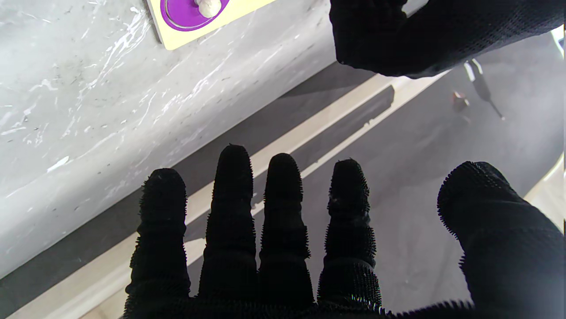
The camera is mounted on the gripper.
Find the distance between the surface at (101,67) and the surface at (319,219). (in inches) 19 in
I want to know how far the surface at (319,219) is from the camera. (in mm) 541 mm
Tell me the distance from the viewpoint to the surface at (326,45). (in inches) 16 in
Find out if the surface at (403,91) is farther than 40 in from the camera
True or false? False
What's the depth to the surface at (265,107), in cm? 52 cm
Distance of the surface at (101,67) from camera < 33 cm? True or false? True
